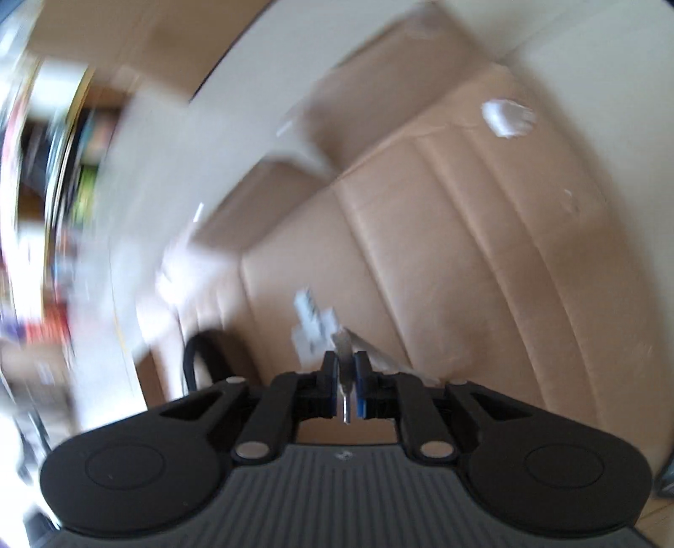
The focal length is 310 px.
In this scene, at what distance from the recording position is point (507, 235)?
160mm

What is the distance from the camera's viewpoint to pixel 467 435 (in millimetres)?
64

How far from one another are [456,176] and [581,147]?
0.084 meters

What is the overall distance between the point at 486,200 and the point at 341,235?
10.5 cm

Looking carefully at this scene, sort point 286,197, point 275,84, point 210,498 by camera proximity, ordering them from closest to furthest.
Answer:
1. point 210,498
2. point 286,197
3. point 275,84

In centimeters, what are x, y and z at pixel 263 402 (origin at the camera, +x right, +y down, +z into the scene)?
(-2.2, 3.2, 7.8)

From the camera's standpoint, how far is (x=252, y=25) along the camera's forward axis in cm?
33.8

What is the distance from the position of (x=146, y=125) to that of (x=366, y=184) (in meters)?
0.661

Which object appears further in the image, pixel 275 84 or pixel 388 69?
pixel 275 84

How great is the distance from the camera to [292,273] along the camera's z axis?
0.824ft

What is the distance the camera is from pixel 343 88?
0.176m

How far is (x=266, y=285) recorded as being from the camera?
269mm

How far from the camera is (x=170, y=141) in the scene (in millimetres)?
444

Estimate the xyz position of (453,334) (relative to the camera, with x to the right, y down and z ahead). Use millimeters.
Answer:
(63, 31, 178)

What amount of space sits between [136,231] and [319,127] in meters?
0.501

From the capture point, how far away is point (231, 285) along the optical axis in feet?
0.980

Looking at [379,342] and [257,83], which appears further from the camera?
[257,83]

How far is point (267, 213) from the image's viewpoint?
242 millimetres

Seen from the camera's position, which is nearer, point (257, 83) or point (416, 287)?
point (416, 287)

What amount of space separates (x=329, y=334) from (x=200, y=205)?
25.0 cm

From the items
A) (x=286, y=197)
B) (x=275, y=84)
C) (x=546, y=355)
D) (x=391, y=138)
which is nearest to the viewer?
(x=546, y=355)

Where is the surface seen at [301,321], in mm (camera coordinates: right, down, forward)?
(-36, 31, 245)

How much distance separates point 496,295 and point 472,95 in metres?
0.130
